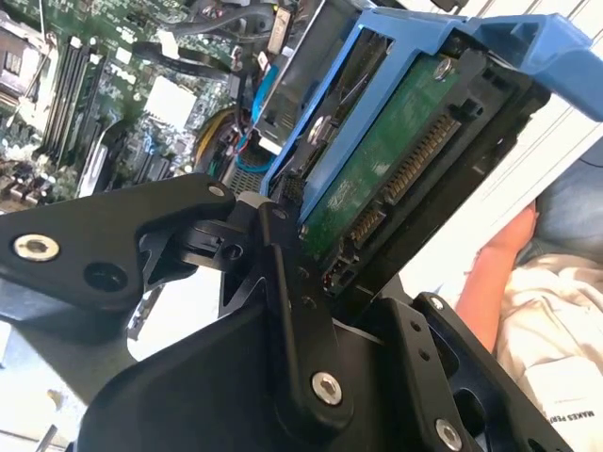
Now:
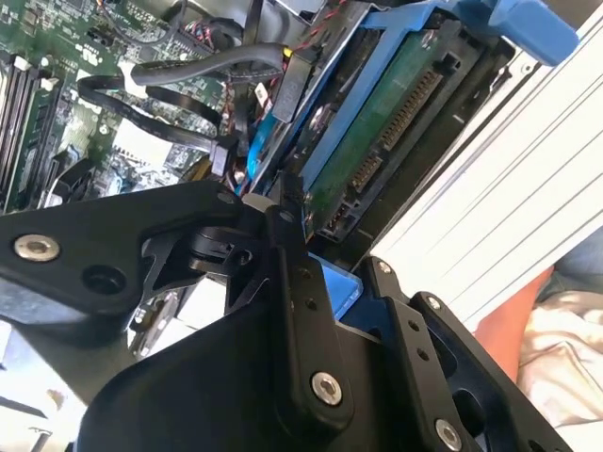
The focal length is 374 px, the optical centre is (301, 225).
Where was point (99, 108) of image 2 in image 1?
[134, 79]
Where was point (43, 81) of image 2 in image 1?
[92, 56]
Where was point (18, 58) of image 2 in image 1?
[73, 38]
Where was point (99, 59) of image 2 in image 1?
[134, 39]
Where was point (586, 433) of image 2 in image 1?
[554, 370]
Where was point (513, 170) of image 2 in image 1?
hidden
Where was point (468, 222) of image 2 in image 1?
hidden
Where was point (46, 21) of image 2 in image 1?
[94, 9]
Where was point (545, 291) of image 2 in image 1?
[526, 255]
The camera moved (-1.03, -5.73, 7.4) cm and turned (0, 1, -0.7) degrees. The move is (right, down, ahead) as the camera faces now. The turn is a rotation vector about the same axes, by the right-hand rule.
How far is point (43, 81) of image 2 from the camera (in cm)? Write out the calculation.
Same point in image 1: (92, 56)
Lens distortion: small
With the camera's turn undone = (92, 56) rotated by (0, -1, 0.7) degrees = (85, 52)
Parallax in x = 85 - 43 = 42 px
Pixels from centre = 85 - 301 = -216 px
Depth = (focal length * move right - pixels from centre * move ahead) / parallax = (374 * (-1.03) - (-216) * 7.4) / 42 = (-385.22 - (-1598.4)) / 42 = 1213.18 / 42 = 28.9 cm
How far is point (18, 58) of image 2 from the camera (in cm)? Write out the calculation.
Same point in image 1: (73, 38)
Lens distortion: small
With the camera's turn undone = (73, 38) rotated by (0, -1, 0.7) degrees = (66, 33)
Parallax in x = 66 - 18 = 48 px
Pixels from centre = 66 - 301 = -235 px
Depth = (focal length * move right - pixels from centre * move ahead) / parallax = (374 * (-1.03) - (-235) * 7.4) / 48 = (-385.22 - (-1739)) / 48 = 1353.78 / 48 = 28.2 cm
